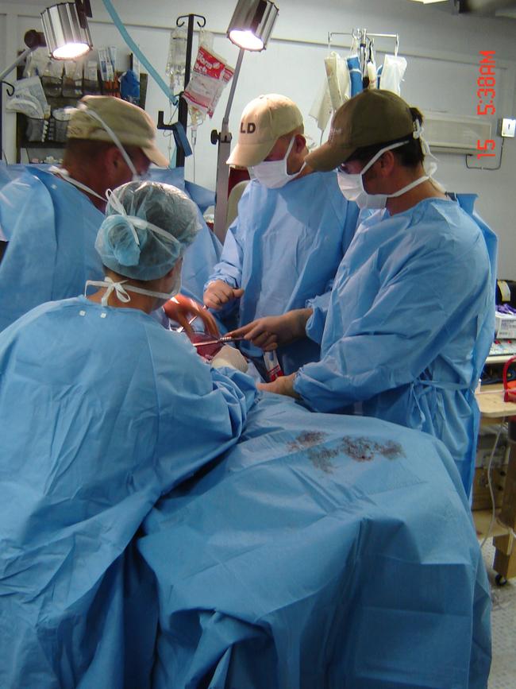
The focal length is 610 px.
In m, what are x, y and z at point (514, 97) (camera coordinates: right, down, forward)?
(1.94, -1.87, 4.62)

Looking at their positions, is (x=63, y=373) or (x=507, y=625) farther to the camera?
(x=507, y=625)

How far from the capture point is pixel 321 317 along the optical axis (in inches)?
74.8

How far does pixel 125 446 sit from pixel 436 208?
1000mm

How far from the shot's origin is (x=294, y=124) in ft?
6.81

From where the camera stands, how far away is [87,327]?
1190 millimetres

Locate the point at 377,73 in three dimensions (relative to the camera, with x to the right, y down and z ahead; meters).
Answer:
(0.59, -1.33, 3.01)

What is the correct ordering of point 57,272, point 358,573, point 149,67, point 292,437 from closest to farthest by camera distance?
point 358,573, point 292,437, point 57,272, point 149,67

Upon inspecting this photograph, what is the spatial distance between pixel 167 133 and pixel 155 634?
3205 millimetres

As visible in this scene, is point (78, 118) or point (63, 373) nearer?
point (63, 373)

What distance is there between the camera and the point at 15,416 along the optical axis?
1160 millimetres

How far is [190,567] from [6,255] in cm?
104

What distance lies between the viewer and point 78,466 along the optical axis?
1.10 meters

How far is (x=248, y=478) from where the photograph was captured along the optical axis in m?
1.25

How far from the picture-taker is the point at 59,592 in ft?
3.41

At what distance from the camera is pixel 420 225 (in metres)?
1.58

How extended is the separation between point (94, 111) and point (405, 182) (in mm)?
869

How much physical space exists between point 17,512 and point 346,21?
4.01 metres

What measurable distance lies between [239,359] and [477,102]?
364cm

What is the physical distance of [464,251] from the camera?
154 cm

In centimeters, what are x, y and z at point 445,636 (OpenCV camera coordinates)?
(34, 53, 111)

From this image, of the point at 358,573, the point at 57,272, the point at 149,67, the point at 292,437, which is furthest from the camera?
the point at 149,67

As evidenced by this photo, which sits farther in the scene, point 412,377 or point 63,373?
point 412,377
